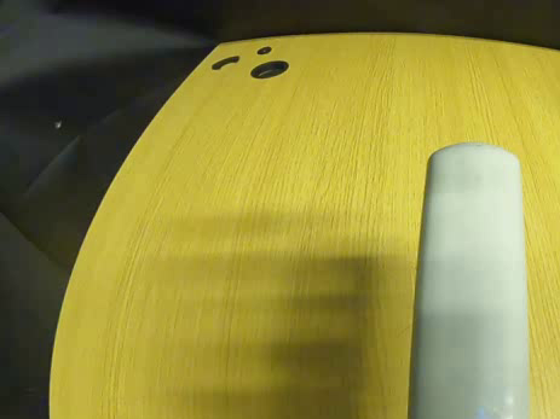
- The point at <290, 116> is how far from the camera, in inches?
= 16.9
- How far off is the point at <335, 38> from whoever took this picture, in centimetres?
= 55.0
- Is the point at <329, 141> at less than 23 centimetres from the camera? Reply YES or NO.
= NO
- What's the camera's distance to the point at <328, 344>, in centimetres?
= 25.2
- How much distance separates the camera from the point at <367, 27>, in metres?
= 0.538
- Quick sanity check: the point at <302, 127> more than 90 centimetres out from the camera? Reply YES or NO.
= NO
